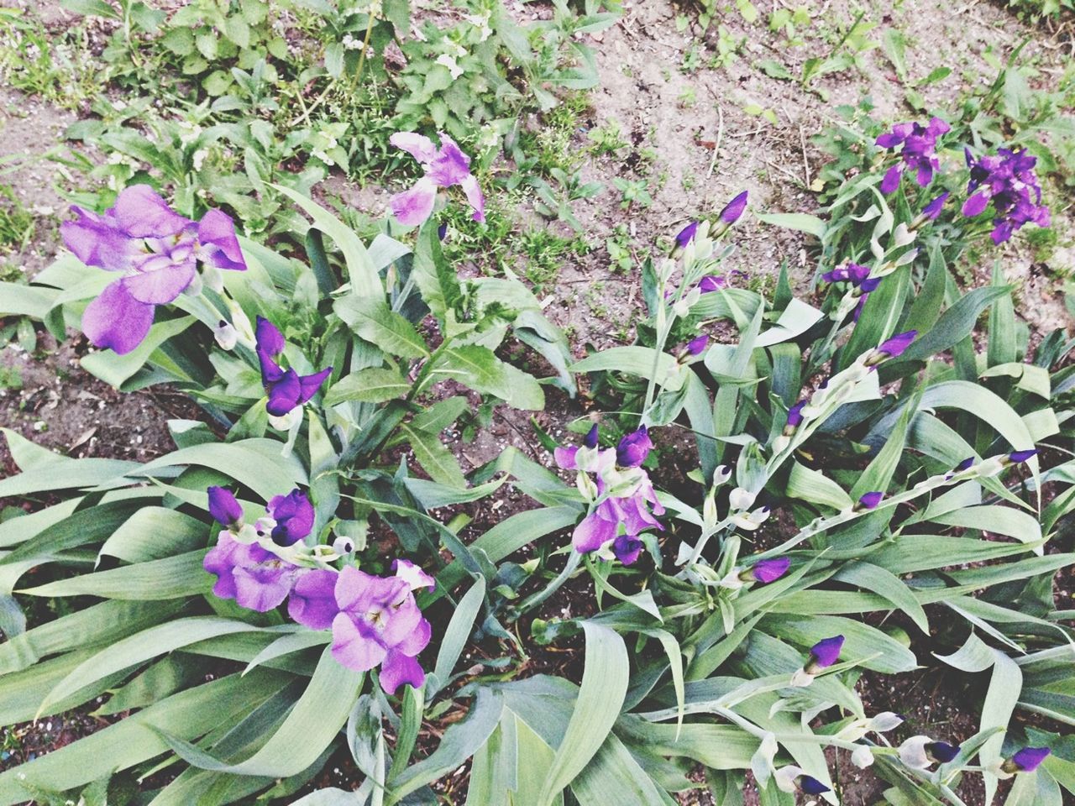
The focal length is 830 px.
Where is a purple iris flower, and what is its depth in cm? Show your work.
Pixel: (144, 260)
Edges: (81, 318), (219, 211)
Size in pixels = √((219 - 81)² + (318 - 211)²) = 175 px
Actual size ≈ 11.0 cm
Depth = focal length · actual size / size in pixels = 830 · 11.0 / 175 = 52.2 cm
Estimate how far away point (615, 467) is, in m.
0.567
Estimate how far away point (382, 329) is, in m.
0.680
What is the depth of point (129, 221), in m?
0.520
